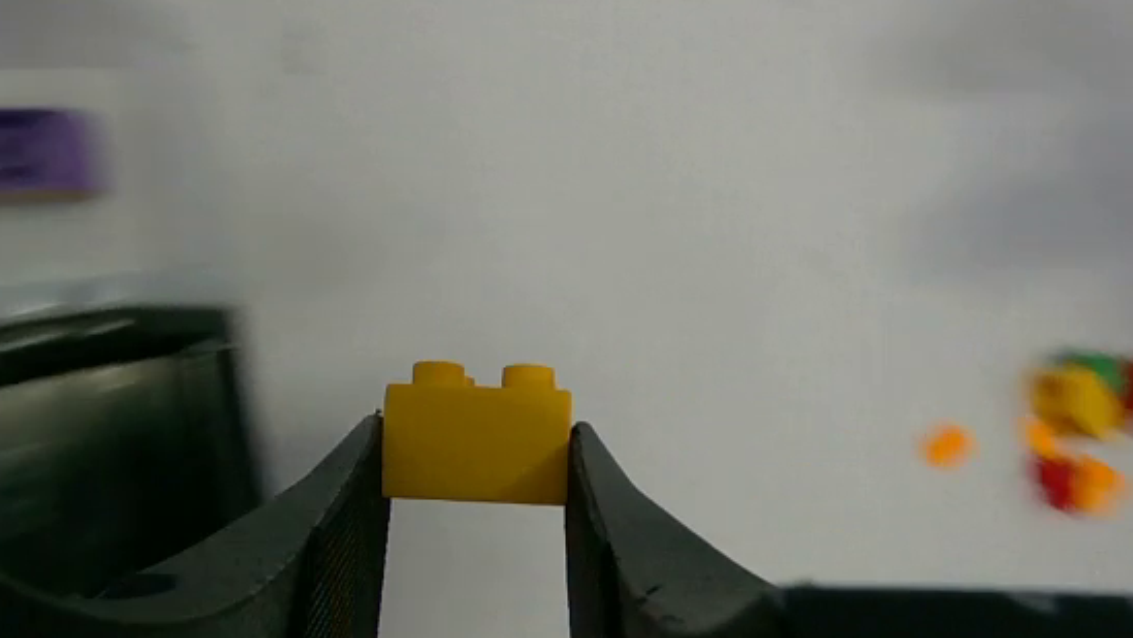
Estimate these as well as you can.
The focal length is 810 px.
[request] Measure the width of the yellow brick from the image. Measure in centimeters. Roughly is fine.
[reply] 2 cm.
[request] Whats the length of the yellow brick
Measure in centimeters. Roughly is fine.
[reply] 3 cm.
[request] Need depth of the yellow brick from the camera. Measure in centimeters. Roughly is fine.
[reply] 14 cm.
